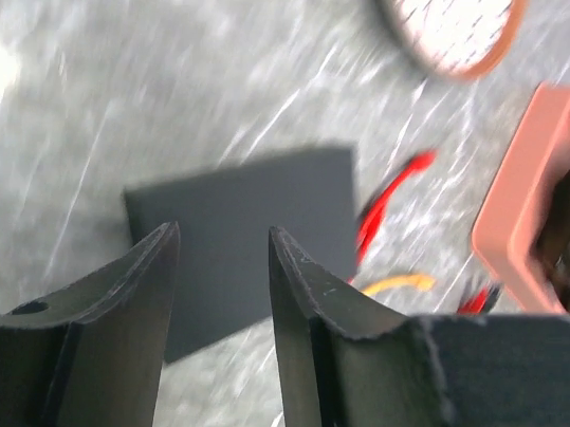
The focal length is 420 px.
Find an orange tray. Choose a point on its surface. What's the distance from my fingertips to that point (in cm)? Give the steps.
Where the fingertips would meet: at (222, 233), depth: about 14.9 cm
Orange tray: at (541, 154), depth: about 44.3 cm
Ahead = object depth - fingertip depth = 44.3 - 14.9 = 29.4 cm
Right of the fingertips: about 33.5 cm
Down from the fingertips: about -5.0 cm
Distance = sqrt(ahead^2 + right^2 + down^2) = sqrt(29.4^2 + 33.5^2 + (-5.0)^2) = 44.9 cm
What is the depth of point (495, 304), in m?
0.505
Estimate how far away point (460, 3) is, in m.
0.359
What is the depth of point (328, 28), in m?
0.292
